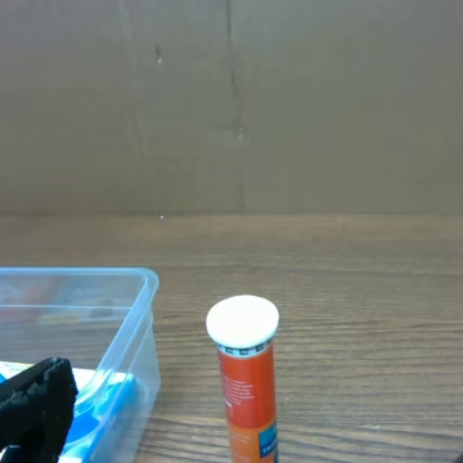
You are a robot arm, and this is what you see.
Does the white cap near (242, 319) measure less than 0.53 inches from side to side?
no
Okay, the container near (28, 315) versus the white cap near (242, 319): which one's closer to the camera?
the white cap
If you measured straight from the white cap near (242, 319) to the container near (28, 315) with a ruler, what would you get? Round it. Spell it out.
nine inches
